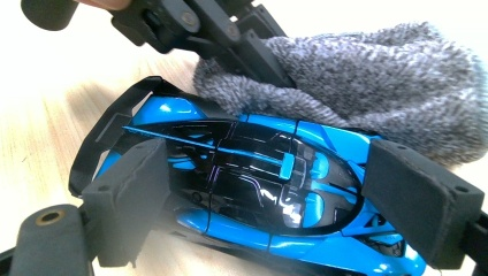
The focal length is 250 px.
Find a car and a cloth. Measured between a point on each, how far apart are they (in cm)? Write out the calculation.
Car: pixel (266, 199), depth ≈ 9.4 cm
Cloth: pixel (390, 82), depth ≈ 10.8 cm
Gap in the image plane ≈ 7.3 cm
Depth gap = 10.8 - 9.4 = 1.4 cm
Straight-line distance = √(gap in the image plane² + depth gap²) = √(7.3² + 1.4²) = 7.4 cm
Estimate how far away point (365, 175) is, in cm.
8.8
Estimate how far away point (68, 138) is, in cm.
15.5
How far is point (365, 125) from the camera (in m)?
0.118
